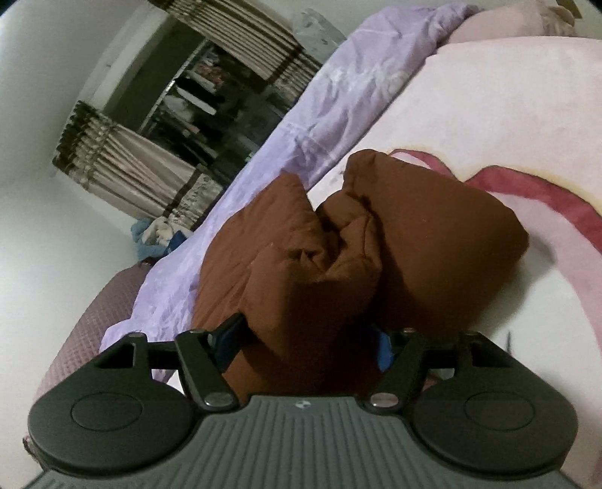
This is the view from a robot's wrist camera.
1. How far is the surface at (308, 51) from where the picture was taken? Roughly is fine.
200 cm.
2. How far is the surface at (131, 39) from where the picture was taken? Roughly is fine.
177 cm.
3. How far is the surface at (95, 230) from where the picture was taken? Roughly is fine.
234 cm.
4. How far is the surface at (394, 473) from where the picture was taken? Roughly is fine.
4 cm.
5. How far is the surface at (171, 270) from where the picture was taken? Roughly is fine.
163 cm.
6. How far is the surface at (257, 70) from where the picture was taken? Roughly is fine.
209 cm.
